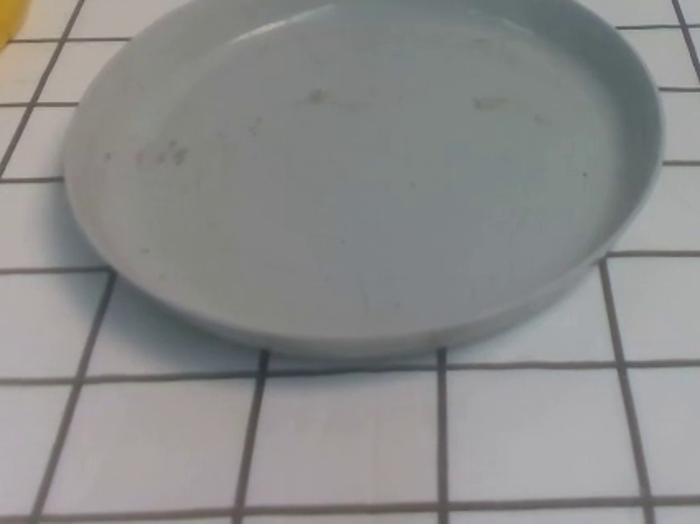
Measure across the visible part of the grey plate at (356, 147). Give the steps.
True size ≈ 18.8 cm
Edge pixels: (69, 203), (660, 112)
Size in the image = √((660 - 69)² + (203 - 112)²) = 598 px
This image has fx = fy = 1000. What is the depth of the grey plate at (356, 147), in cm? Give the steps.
Distance from the camera = focal length × true size / size in the image = 1000 × 18.8 / 598 = 31.4 cm
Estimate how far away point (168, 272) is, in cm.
29.9
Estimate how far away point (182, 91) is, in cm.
36.2
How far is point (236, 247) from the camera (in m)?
0.307
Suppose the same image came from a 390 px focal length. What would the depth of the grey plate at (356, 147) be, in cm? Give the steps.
Distance from the camera = focal length × true size / size in the image = 390 × 18.8 / 598 = 12.3 cm
